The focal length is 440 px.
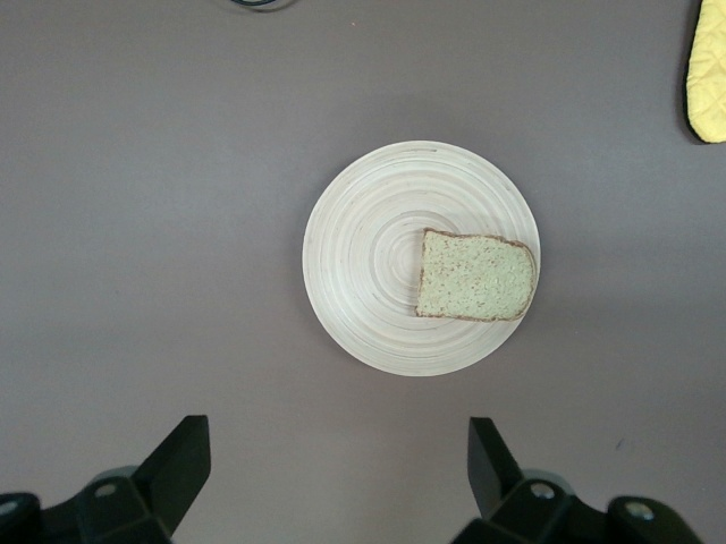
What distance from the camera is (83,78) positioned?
584 mm

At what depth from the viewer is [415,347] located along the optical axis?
595 mm

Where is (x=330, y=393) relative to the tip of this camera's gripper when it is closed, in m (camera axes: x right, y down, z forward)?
(-0.042, 0.107, 0.472)

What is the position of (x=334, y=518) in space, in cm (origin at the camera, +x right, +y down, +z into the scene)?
(-4.9, 36.7, 66.2)

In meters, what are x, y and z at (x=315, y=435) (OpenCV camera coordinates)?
(-0.075, 0.234, 0.645)

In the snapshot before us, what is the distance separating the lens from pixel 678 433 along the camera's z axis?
0.621m

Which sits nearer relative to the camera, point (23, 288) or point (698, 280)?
point (698, 280)

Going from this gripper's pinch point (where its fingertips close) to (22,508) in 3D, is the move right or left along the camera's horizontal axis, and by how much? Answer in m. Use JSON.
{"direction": "left", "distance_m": 0.065}

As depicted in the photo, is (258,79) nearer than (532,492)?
No

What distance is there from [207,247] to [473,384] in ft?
1.388

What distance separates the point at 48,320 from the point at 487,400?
0.647 m

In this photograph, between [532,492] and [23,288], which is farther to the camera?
[23,288]

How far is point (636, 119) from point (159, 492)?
2.158 ft

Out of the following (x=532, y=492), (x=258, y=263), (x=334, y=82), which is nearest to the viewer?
(x=532, y=492)

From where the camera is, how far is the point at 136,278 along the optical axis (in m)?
0.621

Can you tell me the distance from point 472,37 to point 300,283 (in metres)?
0.395

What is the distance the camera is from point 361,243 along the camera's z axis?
0.587 metres

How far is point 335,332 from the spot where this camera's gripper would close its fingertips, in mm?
422

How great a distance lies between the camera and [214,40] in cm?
57.1

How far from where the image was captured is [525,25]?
1.816 feet

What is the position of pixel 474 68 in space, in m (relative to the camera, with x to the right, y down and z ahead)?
(0.140, -0.269, 0.565)

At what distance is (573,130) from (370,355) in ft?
1.306

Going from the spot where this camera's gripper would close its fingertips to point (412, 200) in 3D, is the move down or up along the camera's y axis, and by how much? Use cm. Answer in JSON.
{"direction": "up", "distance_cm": 16.3}

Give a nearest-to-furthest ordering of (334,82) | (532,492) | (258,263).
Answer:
(532,492) < (334,82) < (258,263)

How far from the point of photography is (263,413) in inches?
25.31

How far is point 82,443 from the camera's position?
26.04 inches

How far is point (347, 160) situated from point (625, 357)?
1.548ft
